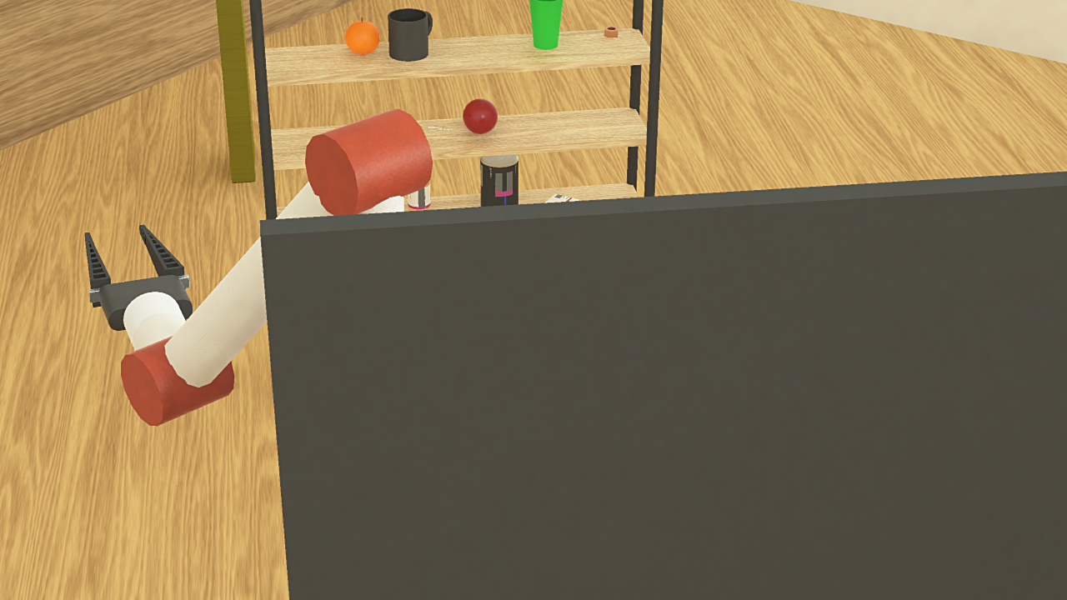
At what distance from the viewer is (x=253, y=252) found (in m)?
1.571

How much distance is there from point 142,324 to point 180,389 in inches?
4.22

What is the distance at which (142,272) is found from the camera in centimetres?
390.8

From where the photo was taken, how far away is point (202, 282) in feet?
12.685

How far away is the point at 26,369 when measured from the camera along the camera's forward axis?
3.547 metres

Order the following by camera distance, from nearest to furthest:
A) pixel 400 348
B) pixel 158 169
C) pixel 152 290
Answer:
pixel 400 348 → pixel 152 290 → pixel 158 169

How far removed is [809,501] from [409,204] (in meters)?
2.271

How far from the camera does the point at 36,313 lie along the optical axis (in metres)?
3.744

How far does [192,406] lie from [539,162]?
280.4cm

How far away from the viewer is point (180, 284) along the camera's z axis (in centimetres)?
182.1

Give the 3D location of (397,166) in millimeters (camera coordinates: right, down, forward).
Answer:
(-116, -113, 1481)

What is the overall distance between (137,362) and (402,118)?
1.226ft

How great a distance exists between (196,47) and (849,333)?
4060 millimetres

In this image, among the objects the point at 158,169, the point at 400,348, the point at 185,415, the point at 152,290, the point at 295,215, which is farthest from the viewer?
the point at 158,169

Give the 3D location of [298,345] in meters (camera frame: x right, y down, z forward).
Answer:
(-0.143, 0.028, 1.063)

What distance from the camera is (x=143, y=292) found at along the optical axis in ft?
5.905

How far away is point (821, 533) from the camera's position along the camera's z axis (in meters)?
1.196

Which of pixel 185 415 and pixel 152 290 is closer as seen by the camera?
pixel 152 290

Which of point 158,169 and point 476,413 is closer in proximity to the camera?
point 476,413

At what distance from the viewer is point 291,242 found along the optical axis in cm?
102.8

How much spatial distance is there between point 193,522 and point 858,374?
7.085 ft

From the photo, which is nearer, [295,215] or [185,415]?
[295,215]

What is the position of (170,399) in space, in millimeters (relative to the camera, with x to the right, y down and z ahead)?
(-343, 94, 1652)
